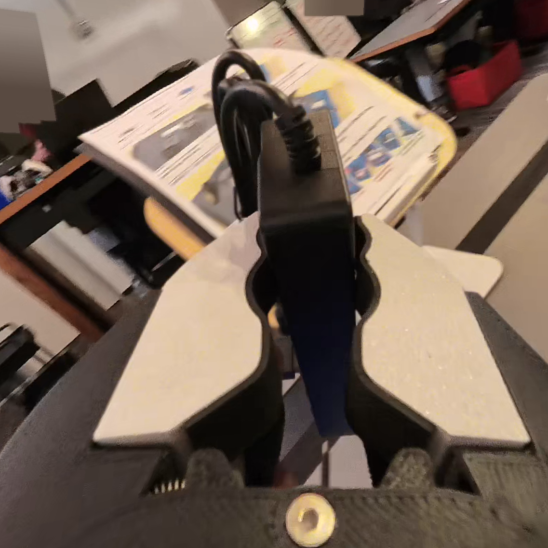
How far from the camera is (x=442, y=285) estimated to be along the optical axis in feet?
0.297

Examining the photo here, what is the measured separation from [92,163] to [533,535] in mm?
1653

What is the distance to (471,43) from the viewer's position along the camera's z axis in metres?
2.481

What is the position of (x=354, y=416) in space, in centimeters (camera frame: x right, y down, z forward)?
(1.6, 2.8, 7.7)

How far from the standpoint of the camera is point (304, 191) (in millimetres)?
95

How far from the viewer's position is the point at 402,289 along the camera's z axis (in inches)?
3.55

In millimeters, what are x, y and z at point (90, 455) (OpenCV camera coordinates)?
(-28, 28, 65)

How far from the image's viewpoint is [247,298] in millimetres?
92

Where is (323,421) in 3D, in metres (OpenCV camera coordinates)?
(0.019, 0.054, 0.146)

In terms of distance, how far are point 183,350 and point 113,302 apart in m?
4.148

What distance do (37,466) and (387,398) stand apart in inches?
2.19

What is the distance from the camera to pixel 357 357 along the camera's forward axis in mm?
74

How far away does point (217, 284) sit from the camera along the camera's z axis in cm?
9.6

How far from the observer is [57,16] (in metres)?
3.691

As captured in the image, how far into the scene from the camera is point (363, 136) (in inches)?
17.81
